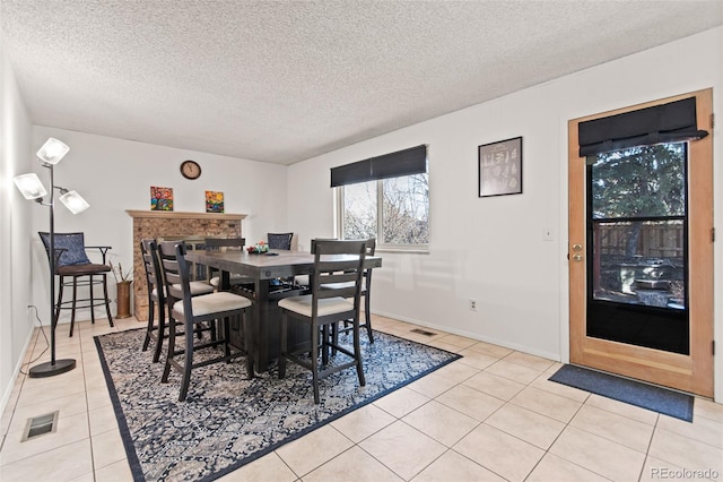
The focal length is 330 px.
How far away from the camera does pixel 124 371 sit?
267cm

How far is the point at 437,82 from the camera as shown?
2971 millimetres

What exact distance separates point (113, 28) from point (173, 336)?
2.09 meters

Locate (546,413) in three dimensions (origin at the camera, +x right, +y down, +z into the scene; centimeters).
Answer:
(115, 107, 207)

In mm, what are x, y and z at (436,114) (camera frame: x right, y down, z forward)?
(851, -1427, 3789)

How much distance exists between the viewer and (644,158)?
8.18ft

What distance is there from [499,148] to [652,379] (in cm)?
223

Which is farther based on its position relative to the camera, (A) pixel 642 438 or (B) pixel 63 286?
(B) pixel 63 286

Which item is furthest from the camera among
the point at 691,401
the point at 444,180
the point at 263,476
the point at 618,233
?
the point at 444,180

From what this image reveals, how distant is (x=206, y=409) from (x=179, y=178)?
4105mm

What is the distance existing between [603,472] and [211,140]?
205 inches

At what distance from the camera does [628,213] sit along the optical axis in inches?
101

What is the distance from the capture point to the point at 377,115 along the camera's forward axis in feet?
12.5

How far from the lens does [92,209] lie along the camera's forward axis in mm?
4438

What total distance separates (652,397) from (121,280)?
577 centimetres

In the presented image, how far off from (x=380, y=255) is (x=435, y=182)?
125 cm

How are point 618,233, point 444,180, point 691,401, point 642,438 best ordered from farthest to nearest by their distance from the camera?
point 444,180 → point 618,233 → point 691,401 → point 642,438

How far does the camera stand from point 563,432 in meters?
1.88

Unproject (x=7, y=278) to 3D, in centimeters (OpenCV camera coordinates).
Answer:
(-248, 26, 234)

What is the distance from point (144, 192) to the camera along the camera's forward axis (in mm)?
4840

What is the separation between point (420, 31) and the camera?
2225 millimetres

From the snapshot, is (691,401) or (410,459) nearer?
(410,459)

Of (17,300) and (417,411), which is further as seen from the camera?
(17,300)
